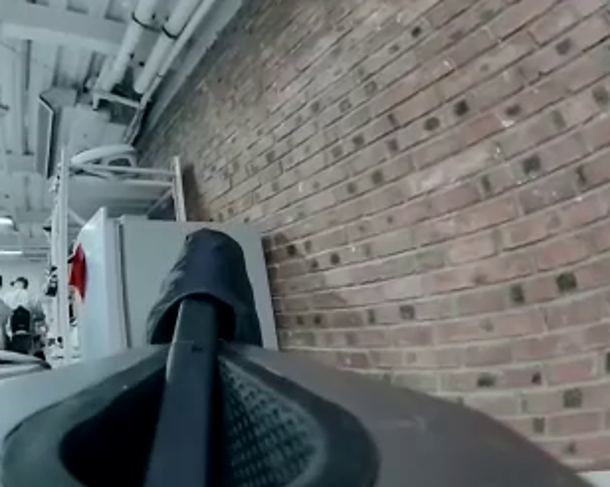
Please estimate how far the point at (418, 198) lies from the point at (246, 139).
A. 0.71 meters B. 0.17 meters C. 0.08 meters D. 0.35 meters
A
Please estimate how far the point at (395, 363) lies from the point at (284, 6).
A. 1.24 meters B. 0.79 meters
A
Please estimate how far the point at (256, 121) lies from the point at (171, 238).
A. 0.61 meters B. 0.28 meters C. 2.80 meters D. 1.31 meters
A
Estimate the distance between the camera and the point at (246, 139).
A. 0.74 meters B. 1.15 meters
B
So how far away from us is the point at (284, 6) in this picture?
A. 0.95 meters B. 2.00 meters C. 4.21 meters
A
